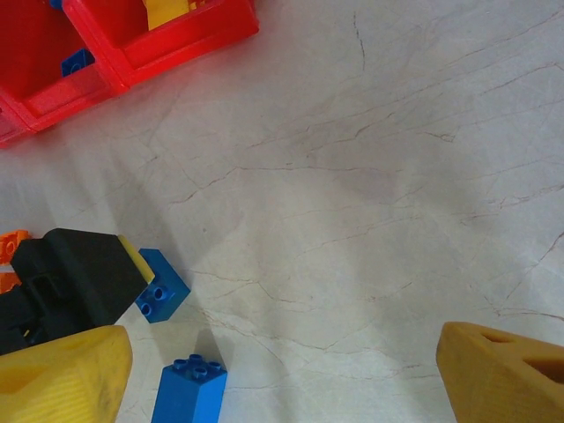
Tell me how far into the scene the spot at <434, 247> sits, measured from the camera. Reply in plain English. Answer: Seen from the camera, the spot at <434, 247> lies at a depth of 19.9 cm.
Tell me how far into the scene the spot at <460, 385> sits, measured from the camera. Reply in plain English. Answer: Seen from the camera, the spot at <460, 385> lies at a depth of 8.3 cm.
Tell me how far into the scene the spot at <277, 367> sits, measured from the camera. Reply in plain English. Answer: Seen from the camera, the spot at <277, 367> lies at a depth of 22.7 cm.
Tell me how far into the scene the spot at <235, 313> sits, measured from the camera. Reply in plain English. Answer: Seen from the camera, the spot at <235, 313> lies at a depth of 24.5 cm.
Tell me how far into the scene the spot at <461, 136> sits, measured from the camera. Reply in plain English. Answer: Seen from the camera, the spot at <461, 136> lies at a depth of 20.2 cm.
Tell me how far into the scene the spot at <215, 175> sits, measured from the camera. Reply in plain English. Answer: Seen from the camera, the spot at <215, 175> lies at a depth of 26.9 cm.
